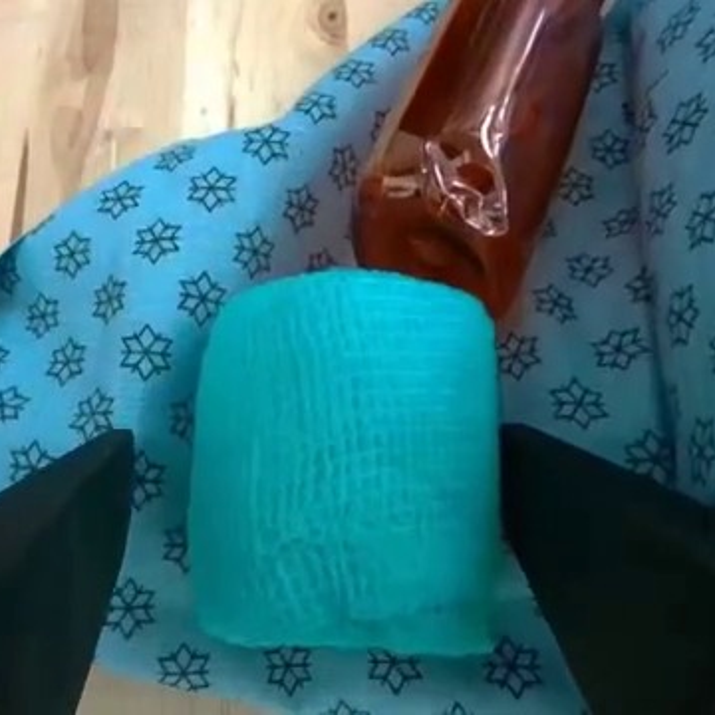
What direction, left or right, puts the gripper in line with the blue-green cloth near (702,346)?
Right.
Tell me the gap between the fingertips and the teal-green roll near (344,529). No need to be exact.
Approximately 2 centimeters.
